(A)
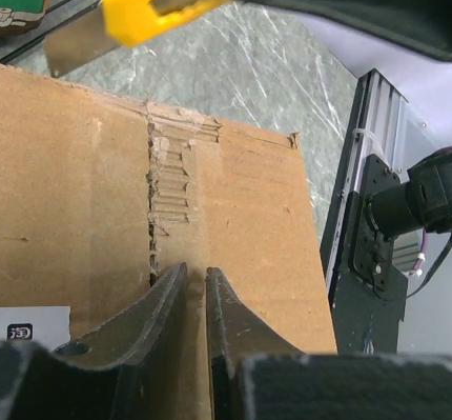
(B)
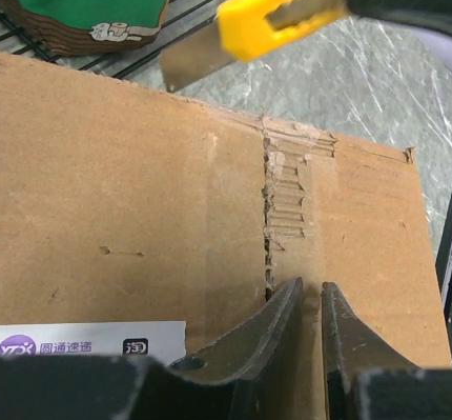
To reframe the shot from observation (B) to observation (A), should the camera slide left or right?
right
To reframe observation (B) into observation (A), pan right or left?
right
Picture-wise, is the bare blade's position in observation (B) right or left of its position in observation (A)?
right
